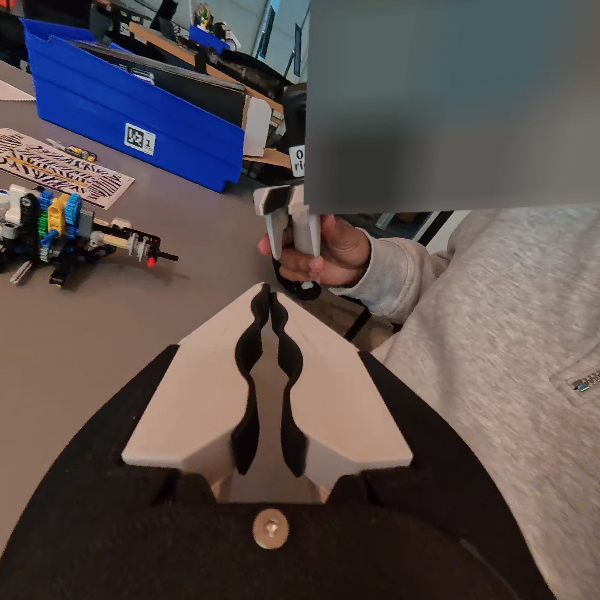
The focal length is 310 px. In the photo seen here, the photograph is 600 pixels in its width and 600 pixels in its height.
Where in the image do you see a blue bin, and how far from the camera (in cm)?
(132, 113), 42.3 cm

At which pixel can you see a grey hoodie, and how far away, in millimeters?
(503, 389), 202 millimeters

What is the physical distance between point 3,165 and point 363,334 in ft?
1.643

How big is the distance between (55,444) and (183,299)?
14.9cm

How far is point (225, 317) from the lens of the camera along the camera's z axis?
10.8 centimetres

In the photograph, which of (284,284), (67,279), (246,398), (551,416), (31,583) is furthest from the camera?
(284,284)

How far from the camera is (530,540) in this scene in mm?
156

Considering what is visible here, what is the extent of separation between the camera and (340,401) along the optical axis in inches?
3.04

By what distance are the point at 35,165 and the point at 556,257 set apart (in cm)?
48.2

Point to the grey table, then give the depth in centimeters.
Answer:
[30, 370], 16.0 centimeters

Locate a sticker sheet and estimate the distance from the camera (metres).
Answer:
(38, 166), 0.320 metres

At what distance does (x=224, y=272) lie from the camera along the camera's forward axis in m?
0.332

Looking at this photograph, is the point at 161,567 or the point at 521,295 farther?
the point at 521,295

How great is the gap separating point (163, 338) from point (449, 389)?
0.699 ft

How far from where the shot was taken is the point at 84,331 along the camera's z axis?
0.195m

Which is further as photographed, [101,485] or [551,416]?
[551,416]

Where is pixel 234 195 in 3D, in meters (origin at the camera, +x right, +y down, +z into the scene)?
(-0.116, -0.176, 0.531)

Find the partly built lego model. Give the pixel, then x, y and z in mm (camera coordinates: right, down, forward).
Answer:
[49,231], at (-171, -46, 198)

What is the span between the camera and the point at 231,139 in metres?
0.456

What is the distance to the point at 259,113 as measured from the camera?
49.9cm

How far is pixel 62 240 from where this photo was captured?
0.219m

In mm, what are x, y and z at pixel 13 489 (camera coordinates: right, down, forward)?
(-127, 84, 119)
